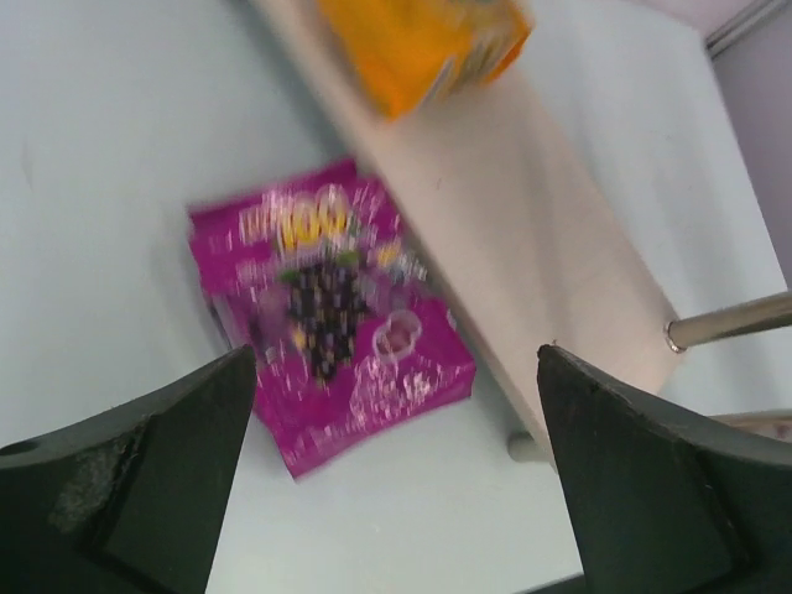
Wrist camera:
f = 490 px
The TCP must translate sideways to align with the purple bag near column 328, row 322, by 4.1 centimeters left.
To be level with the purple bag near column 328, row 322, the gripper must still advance 9.4 centimeters.
